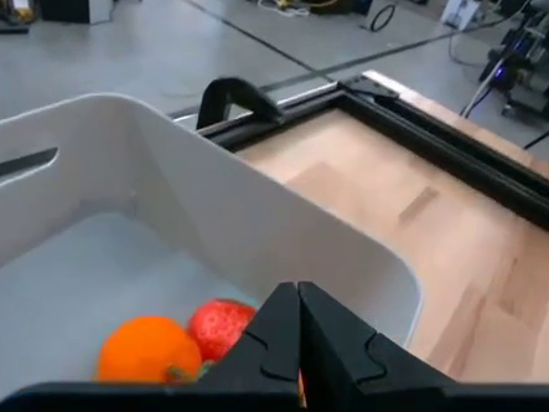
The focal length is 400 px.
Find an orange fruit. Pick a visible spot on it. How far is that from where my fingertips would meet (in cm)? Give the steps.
Where the fingertips would meet: at (298, 297), depth ~ 11.0 cm
Orange fruit: at (151, 351), depth ~ 16.9 cm
Forward = object depth - fingertip depth = 16.9 - 11.0 = 5.9 cm
Right of the fingertips ~ -5.6 cm
Down from the fingertips ~ 3.3 cm
Distance = sqrt(forward**2 + right**2 + down**2) = sqrt(5.9**2 + (-5.6)**2 + 3.3**2) = 8.8 cm
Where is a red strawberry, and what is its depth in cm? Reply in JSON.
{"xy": [221, 320], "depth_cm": 19.9}
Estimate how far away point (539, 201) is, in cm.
39.2
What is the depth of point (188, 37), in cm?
286.6
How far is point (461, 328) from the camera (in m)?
0.270
